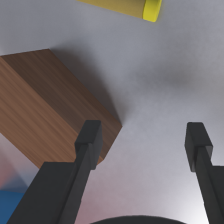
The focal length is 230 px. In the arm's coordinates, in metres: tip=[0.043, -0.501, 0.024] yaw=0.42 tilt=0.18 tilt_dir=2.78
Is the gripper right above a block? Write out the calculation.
Block: pixel (42, 106)
Spot straight below the gripper: (154, 101)
Gap right in the image: about -0.070 m
Gap up in the image: about 0.010 m, after correcting for the viewing angle (in raw pixels, the point is below the landing spot)
Image right, in the arm's axes = (cos(yaw), sin(yaw)) = (cos(0.42), sin(0.42)) = (0.913, 0.408)
Image up, in the arm's axes = (-sin(yaw), cos(yaw)) = (-0.408, 0.913)
Move = gap right * image right + gap up * image up = -0.070 * (0.913, 0.408) + 0.010 * (-0.408, 0.913) = (-0.068, -0.019) m
Target = tip + move = (0.043, -0.501) + (-0.068, -0.019) = (-0.025, -0.520) m
Length of the move = sqrt((-0.068)^2 + (-0.019)^2) = 0.071 m
Lined up (within 0.02 m)? 0.071 >= 0.02, so no
